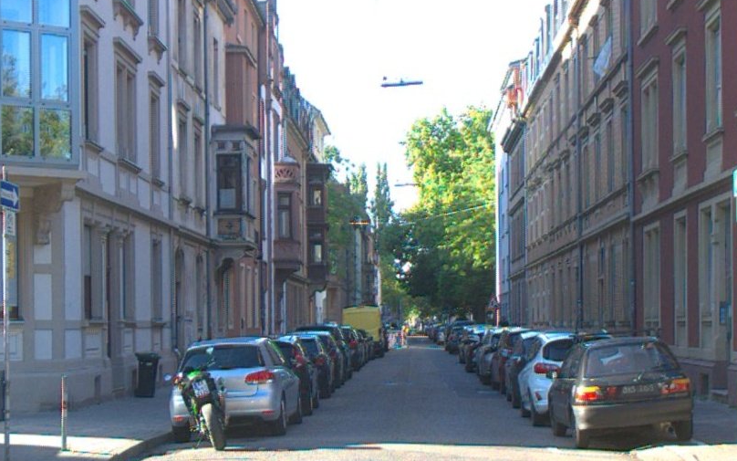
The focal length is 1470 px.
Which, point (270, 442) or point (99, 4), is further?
point (99, 4)

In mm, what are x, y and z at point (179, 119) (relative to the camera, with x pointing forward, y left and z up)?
(39546, 5088, 2850)

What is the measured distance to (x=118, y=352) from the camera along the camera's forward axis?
102 feet

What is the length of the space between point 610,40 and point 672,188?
1162 cm

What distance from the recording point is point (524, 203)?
76.4m

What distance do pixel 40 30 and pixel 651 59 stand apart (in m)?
16.5

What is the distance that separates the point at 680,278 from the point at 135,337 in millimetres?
12134

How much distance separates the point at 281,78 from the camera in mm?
68693

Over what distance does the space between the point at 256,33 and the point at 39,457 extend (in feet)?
140

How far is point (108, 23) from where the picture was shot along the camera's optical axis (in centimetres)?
3059

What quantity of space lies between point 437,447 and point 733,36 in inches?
430

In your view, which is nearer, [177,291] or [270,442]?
[270,442]

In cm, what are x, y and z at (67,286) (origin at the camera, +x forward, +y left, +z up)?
(2639, 544, -95)

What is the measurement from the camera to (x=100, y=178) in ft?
96.2

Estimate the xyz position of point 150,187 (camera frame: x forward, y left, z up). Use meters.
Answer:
(35.02, 5.19, 0.98)

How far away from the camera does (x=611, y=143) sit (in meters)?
44.2

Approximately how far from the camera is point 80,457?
18779mm

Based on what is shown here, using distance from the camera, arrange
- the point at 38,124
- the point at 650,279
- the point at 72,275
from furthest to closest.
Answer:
the point at 650,279, the point at 72,275, the point at 38,124

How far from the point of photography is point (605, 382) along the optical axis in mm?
19250

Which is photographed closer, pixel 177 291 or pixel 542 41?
pixel 177 291

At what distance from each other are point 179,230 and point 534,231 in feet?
117

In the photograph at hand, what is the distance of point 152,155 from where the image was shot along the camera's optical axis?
35327mm

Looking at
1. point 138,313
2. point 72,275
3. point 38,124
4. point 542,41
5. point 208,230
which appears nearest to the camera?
point 38,124
